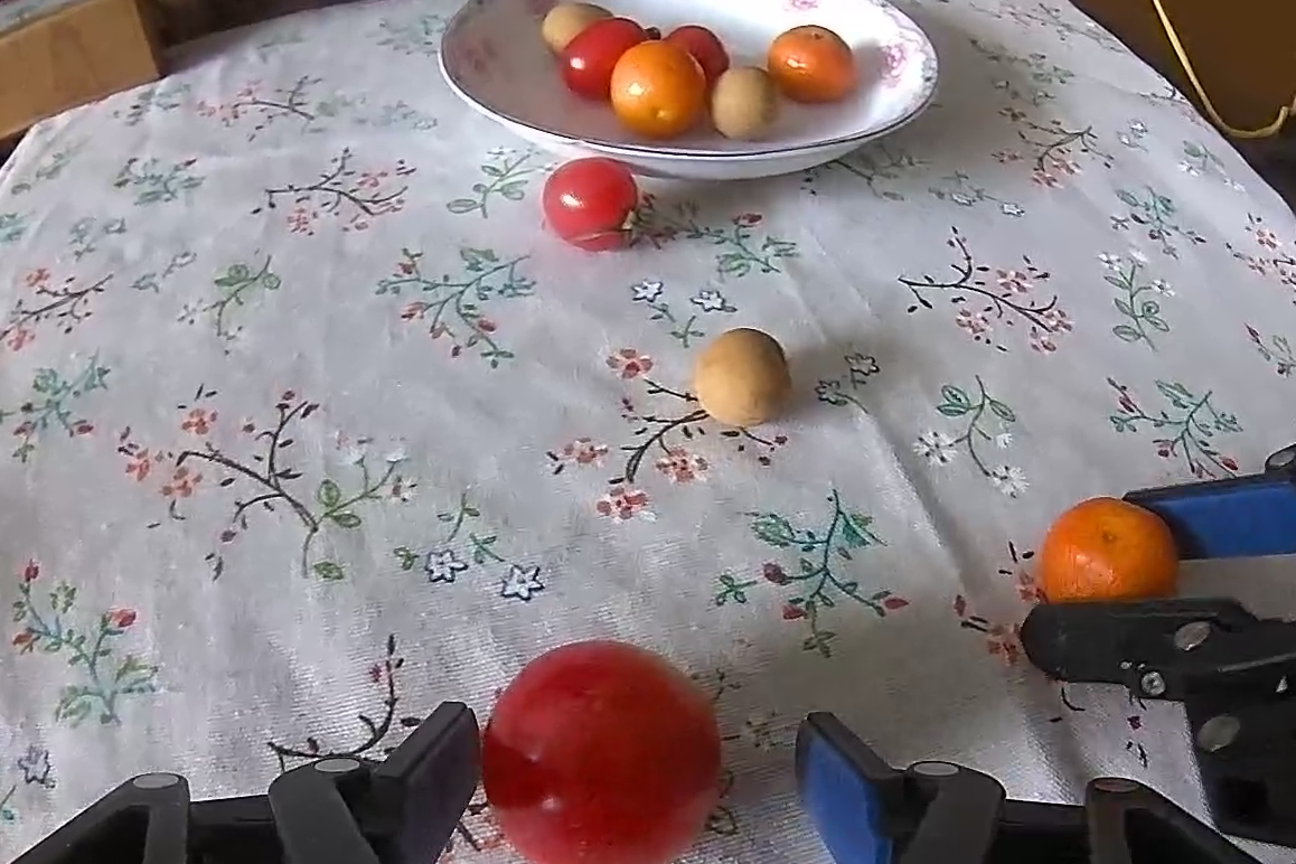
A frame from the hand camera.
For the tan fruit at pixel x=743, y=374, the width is 2.4 centimeters.
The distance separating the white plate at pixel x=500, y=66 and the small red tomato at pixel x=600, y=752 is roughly 26.5 centimeters.
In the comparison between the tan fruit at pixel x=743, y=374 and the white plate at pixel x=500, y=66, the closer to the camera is the tan fruit.
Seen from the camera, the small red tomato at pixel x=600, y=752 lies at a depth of 12.0 centimeters.
